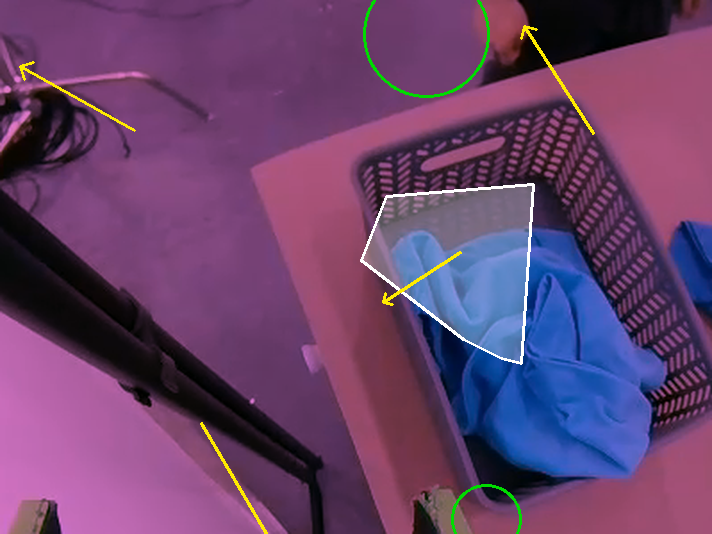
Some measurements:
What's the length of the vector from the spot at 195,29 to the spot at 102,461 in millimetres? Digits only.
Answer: 1467
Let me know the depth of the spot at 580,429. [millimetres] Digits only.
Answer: 436
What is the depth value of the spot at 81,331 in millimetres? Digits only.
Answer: 269
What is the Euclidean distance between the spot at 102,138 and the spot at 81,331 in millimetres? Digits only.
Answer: 1657
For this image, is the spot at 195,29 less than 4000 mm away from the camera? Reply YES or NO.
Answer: YES
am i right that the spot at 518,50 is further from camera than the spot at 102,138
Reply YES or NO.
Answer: NO
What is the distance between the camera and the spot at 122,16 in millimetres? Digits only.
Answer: 1945
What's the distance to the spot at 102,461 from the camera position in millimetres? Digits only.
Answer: 862
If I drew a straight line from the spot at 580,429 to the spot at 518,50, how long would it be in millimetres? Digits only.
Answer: 682
